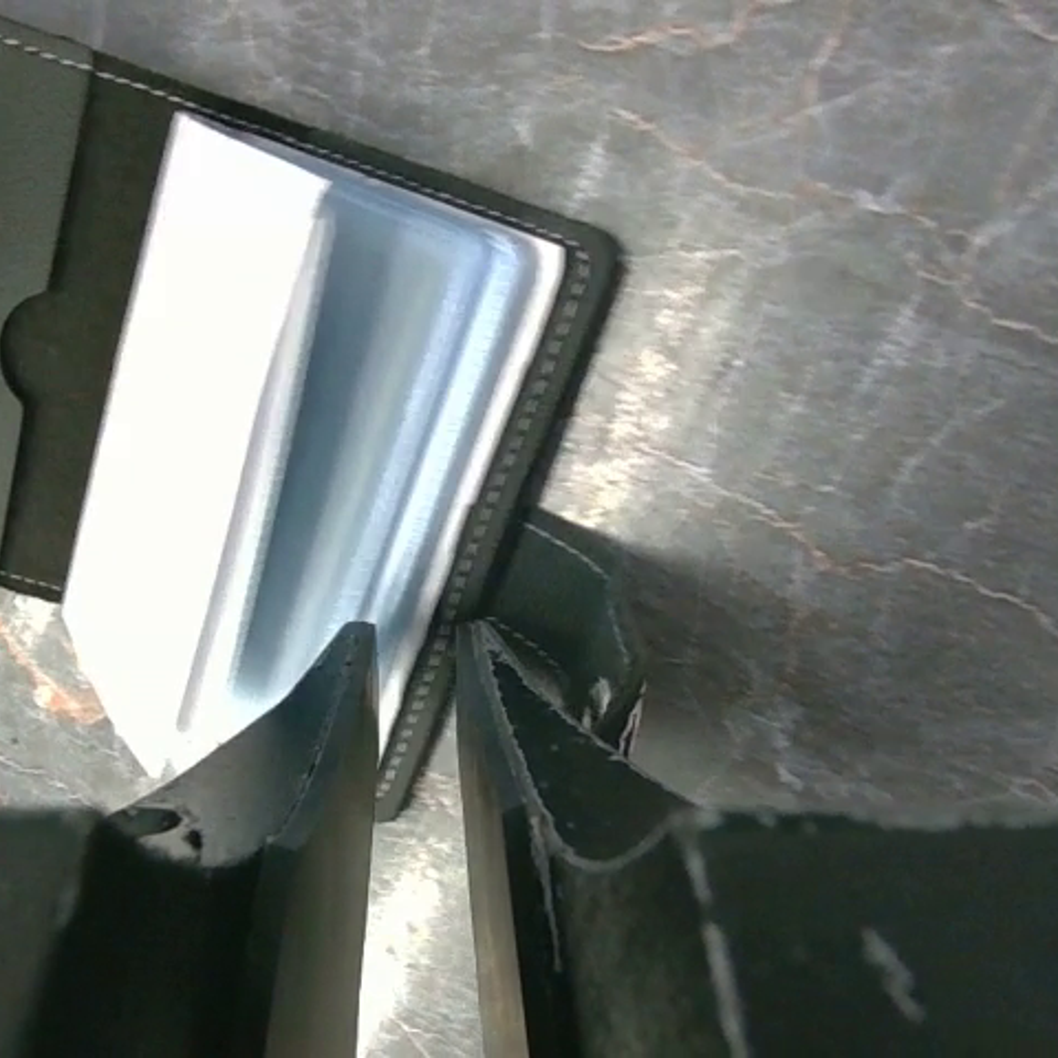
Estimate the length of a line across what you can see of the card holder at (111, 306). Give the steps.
True size: about 10.5 cm
Edge pixels: (8, 584), (193, 89)
Size in pixels = sqrt((193 - 8)^2 + (584 - 89)^2) = 528 px
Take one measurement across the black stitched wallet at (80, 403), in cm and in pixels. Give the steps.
True size: about 10.4 cm
Edge pixels: (15, 588), (191, 89)
Size in pixels = sqrt((191 - 15)^2 + (588 - 89)^2) = 529 px
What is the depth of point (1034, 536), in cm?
11.2
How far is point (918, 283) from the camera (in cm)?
11.5
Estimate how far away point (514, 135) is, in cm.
14.0
